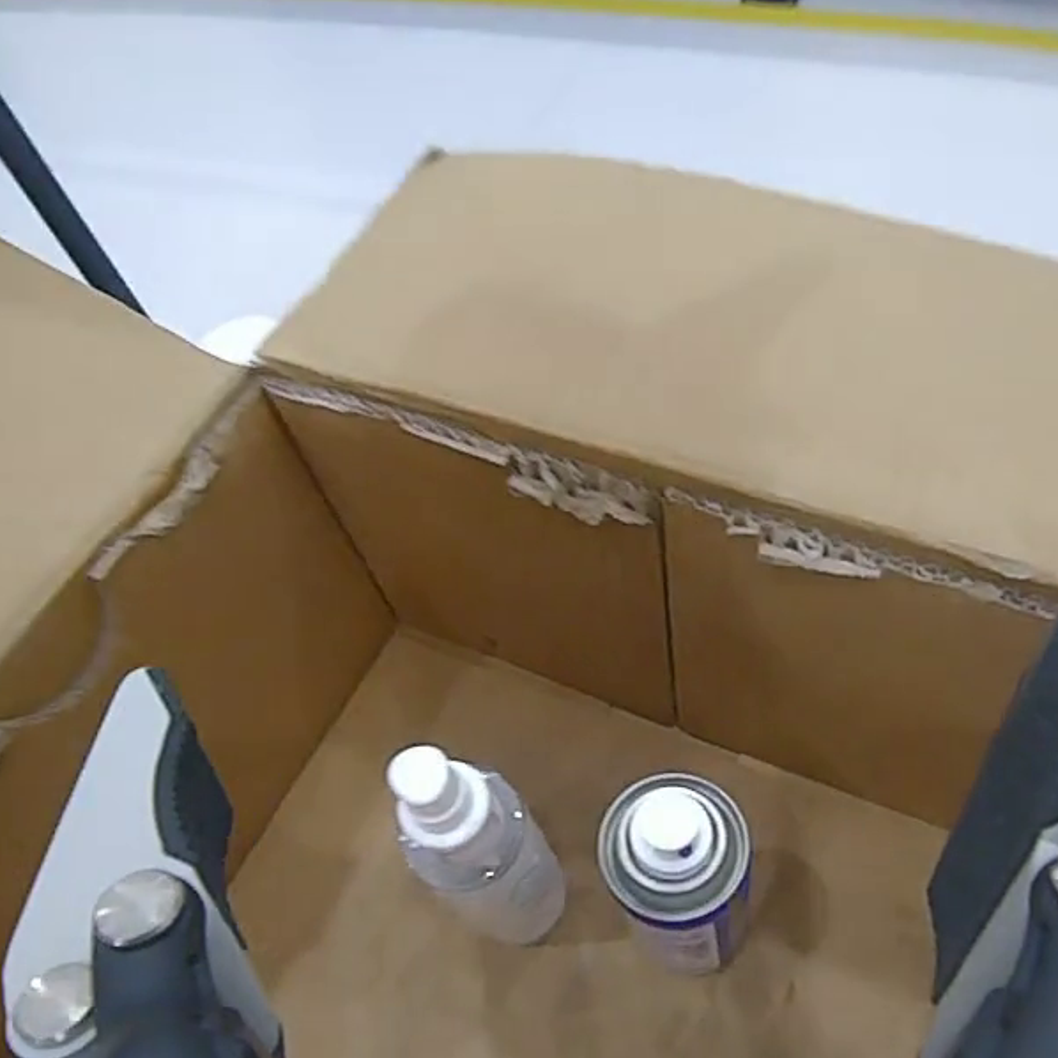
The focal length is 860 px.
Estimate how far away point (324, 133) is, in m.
1.748
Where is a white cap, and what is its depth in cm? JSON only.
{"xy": [674, 832], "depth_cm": 24.8}
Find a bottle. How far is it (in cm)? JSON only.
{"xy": [471, 837], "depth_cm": 24.2}
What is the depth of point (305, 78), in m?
1.873
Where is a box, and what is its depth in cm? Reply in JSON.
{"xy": [604, 475], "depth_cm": 25.3}
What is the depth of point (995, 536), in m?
0.213
